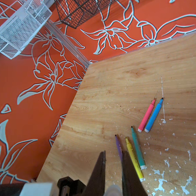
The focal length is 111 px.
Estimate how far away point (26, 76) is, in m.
0.575
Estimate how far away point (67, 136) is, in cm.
57.7
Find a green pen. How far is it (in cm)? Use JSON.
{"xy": [138, 148], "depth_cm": 34.5}
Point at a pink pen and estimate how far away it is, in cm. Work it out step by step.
Position in the image: (146, 114)
Opposite edges: (139, 131), (155, 100)
Apparent span = √((155 - 139)² + (131 - 100)²) = 35 px
Physical span ≈ 11.9 cm
Distance from the camera = focal length × physical span / apparent span = 111 × 11.9 / 35 = 37.7 cm
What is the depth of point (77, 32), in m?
0.674
